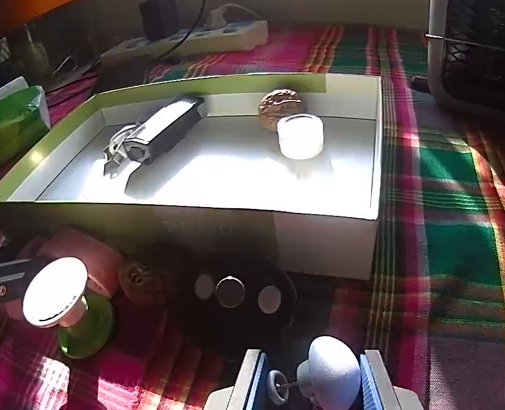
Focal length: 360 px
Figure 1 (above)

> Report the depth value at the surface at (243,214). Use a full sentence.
The distance between the lens and the surface at (243,214) is 13.7 cm.
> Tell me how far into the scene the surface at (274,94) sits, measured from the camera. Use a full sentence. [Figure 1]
The surface at (274,94) appears at a camera distance of 23.4 cm.
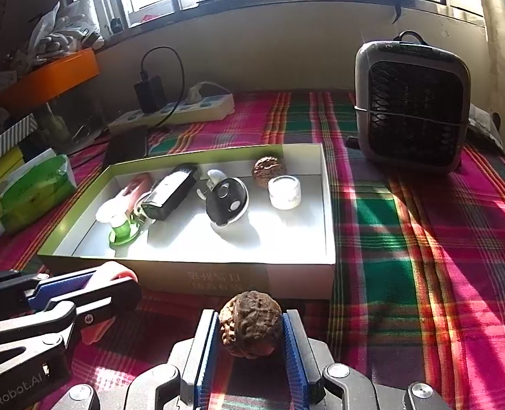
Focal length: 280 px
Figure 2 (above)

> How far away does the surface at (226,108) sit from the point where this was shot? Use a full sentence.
The z-distance from the camera to the surface at (226,108) is 46.9 cm.
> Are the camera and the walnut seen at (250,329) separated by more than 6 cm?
yes
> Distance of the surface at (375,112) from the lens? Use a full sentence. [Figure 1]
The surface at (375,112) has a depth from the camera of 24.0 cm.
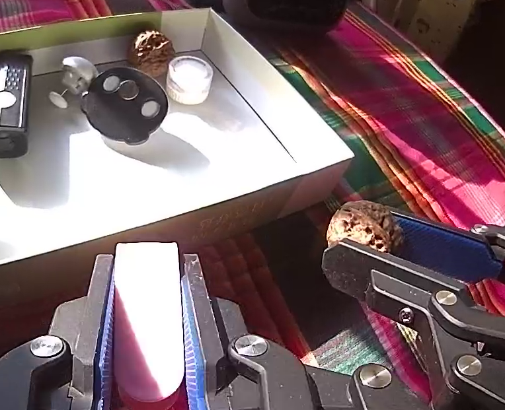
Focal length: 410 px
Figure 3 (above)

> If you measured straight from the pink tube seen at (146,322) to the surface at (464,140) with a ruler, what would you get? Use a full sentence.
Taking depth into account, the pink tube seen at (146,322) and the surface at (464,140) are 32.6 cm apart.
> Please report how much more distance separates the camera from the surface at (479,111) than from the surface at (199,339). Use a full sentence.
The depth of the surface at (479,111) minus the depth of the surface at (199,339) comes out to 29.3 cm.
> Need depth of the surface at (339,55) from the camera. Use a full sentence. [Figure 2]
The picture puts the surface at (339,55) at a depth of 48.7 cm.
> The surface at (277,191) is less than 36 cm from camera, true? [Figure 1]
yes
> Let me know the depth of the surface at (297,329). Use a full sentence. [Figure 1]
From where the picture was taken, the surface at (297,329) is about 13.3 cm away.
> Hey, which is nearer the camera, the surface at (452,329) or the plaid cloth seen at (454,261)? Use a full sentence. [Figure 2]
Of the surface at (452,329) and the plaid cloth seen at (454,261), nearest the camera position is the surface at (452,329).
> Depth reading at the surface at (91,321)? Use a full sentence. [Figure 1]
The camera is separated from the surface at (91,321) by 14.4 cm.
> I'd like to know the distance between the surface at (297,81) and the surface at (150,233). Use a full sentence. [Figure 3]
The vector from the surface at (297,81) to the surface at (150,233) has a length of 19.3 cm.
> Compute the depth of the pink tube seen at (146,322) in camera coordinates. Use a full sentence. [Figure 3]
The distance between the lens and the pink tube seen at (146,322) is 9.7 cm.
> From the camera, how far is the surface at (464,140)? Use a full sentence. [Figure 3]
Seen from the camera, the surface at (464,140) lies at a depth of 32.6 cm.
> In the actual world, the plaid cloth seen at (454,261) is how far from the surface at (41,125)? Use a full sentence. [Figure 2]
The plaid cloth seen at (454,261) and the surface at (41,125) sit about 73.8 cm from each other.
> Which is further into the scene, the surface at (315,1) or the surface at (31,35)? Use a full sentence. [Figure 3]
Between the surface at (315,1) and the surface at (31,35), the greater distance from the camera belongs to the surface at (315,1).
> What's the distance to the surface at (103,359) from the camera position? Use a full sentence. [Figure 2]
From the lens, the surface at (103,359) is about 14.9 cm away.
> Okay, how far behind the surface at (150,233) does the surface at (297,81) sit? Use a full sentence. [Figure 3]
The extra depth of the surface at (297,81) over the surface at (150,233) is 14.8 cm.
